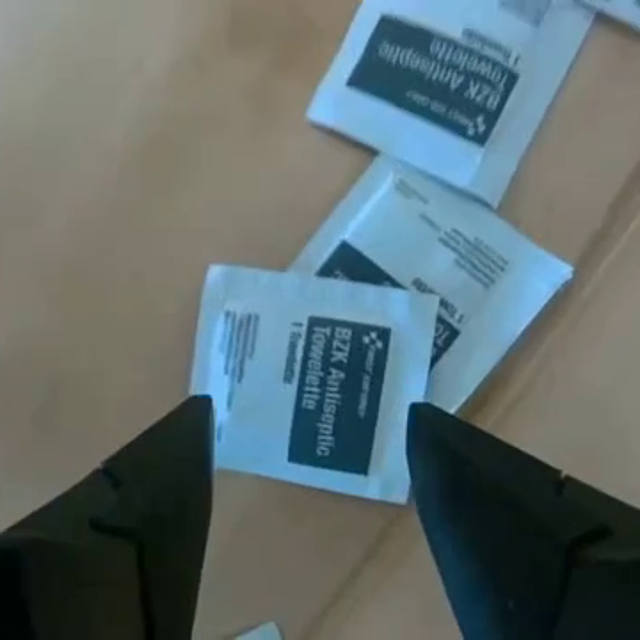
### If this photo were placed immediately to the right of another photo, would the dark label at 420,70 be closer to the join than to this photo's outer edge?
no

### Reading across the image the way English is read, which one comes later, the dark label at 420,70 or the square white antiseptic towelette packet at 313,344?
the dark label

